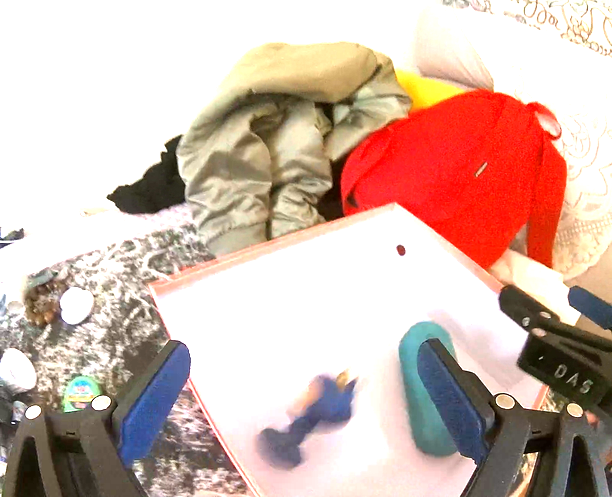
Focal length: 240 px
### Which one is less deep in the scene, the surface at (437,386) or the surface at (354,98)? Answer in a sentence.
When the surface at (437,386) and the surface at (354,98) are compared by distance to the camera, the closer is the surface at (437,386).

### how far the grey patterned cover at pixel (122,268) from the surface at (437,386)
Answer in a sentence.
The segment joining the grey patterned cover at pixel (122,268) and the surface at (437,386) has a length of 18.7 inches.

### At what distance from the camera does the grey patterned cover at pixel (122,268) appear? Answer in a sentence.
The camera depth at the grey patterned cover at pixel (122,268) is 14.6 inches.

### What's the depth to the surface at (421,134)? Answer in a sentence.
The surface at (421,134) has a depth from the camera of 15.9 inches.

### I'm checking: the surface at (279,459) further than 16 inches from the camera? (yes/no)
No.

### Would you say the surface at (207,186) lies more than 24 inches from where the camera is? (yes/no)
No.

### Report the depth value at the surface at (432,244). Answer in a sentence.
By my estimate, the surface at (432,244) is 12.5 inches from the camera.

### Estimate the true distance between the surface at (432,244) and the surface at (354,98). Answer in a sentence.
The straight-line distance between the surface at (432,244) and the surface at (354,98) is 11.7 inches.

